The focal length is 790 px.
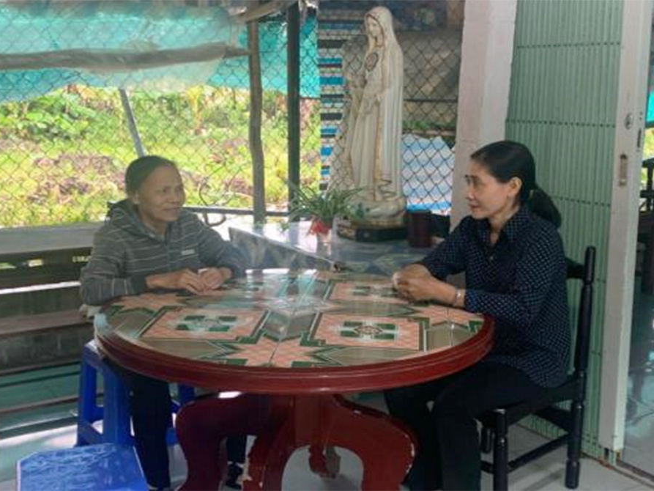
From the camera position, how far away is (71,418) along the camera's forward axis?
3393 millimetres

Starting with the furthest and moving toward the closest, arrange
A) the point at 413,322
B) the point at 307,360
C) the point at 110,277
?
the point at 110,277 > the point at 413,322 > the point at 307,360

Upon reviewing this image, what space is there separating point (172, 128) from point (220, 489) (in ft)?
14.3

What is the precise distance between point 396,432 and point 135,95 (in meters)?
4.67

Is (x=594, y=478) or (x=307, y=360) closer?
(x=307, y=360)

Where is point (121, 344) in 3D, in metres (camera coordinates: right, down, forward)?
(-0.53, 0.25, 2.04)

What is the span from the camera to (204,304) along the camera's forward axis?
2.40 metres

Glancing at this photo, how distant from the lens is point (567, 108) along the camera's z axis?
2.88 m

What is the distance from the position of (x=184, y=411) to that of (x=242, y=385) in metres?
0.74

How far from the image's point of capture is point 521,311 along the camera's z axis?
90.8 inches

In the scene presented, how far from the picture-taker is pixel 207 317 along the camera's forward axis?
2247mm

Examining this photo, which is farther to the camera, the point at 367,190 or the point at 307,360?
the point at 367,190

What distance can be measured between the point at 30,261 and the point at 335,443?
2.54 m

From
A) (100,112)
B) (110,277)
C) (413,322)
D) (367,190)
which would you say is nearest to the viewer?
(413,322)

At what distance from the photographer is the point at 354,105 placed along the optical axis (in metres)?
3.66

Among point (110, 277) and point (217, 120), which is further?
point (217, 120)

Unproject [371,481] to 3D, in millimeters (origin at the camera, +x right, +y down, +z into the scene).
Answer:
(130, 685, 2291)

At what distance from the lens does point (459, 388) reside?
2.33 meters

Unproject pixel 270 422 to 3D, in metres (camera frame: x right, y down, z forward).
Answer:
(-0.17, 0.52, 2.33)

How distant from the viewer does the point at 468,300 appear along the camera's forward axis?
2329 mm

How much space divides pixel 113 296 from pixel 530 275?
1.30 metres

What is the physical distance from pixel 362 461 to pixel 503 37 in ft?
5.54

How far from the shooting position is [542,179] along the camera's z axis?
3.03 m
